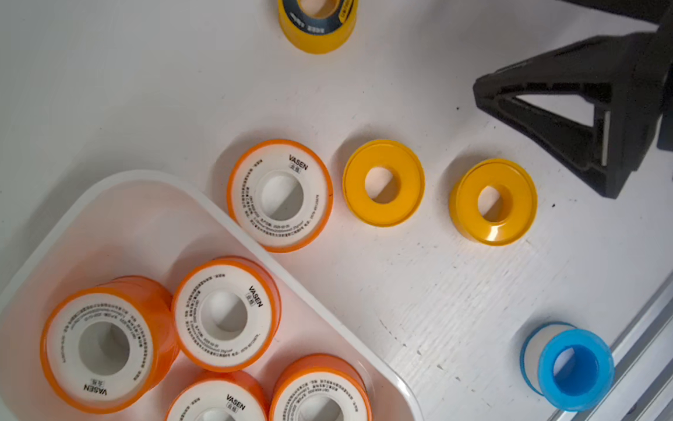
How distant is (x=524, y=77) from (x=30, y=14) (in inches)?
12.71

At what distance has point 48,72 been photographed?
278mm

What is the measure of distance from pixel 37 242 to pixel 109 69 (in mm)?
127

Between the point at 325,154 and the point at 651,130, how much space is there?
0.182m

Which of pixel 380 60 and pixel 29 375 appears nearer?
pixel 29 375

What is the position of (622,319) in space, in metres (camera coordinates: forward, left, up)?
(0.296, -0.215, -0.078)

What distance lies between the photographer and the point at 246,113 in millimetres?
285

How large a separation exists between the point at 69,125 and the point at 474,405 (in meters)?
0.352

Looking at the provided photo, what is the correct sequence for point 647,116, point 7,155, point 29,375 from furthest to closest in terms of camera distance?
point 7,155 → point 29,375 → point 647,116

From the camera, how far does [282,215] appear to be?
0.935 feet

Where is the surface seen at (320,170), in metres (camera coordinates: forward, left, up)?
(0.263, 0.011, 0.024)

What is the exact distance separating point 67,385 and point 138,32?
22.4 centimetres

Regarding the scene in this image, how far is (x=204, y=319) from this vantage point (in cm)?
23.7

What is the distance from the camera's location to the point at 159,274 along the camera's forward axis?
273 mm

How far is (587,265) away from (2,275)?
429 mm

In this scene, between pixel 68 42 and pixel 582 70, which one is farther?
pixel 68 42

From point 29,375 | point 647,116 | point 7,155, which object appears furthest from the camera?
point 7,155

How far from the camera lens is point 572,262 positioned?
0.968 ft

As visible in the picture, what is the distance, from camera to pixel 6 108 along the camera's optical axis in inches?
10.84

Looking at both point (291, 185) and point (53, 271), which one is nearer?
point (53, 271)

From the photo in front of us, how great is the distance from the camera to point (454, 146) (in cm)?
29.3

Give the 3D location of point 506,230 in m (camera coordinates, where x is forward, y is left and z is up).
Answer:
(0.277, -0.118, -0.014)

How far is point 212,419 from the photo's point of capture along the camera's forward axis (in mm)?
266
